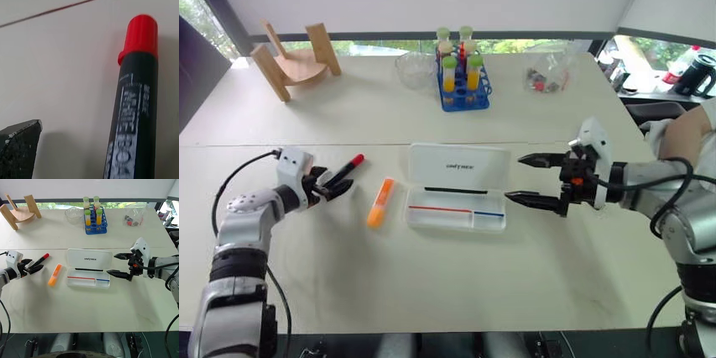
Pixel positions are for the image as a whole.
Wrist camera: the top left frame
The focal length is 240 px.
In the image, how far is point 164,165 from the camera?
0.097 metres

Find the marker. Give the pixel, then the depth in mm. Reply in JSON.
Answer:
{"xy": [132, 147], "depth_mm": 82}

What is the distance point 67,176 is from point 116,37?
8.7 cm

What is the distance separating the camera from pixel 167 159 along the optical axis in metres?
0.099

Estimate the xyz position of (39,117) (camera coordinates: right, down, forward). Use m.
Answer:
(-0.023, 0.013, 0.112)

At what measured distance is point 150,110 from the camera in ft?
0.307

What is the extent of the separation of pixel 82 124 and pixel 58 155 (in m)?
0.018

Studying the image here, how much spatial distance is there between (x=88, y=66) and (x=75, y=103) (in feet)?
0.081

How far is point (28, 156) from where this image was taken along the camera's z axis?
0.275 feet

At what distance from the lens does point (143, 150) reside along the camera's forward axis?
0.082 m

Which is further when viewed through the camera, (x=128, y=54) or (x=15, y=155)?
(x=128, y=54)

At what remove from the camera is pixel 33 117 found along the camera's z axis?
0.112m

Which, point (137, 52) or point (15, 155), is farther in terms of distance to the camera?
point (137, 52)

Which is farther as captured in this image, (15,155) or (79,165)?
(79,165)

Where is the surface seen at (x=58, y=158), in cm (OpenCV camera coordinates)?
(-1.3, 2.9, 10.0)

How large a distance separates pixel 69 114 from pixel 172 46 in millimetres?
73

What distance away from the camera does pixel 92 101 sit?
4.62 inches

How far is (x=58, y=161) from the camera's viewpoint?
99 mm
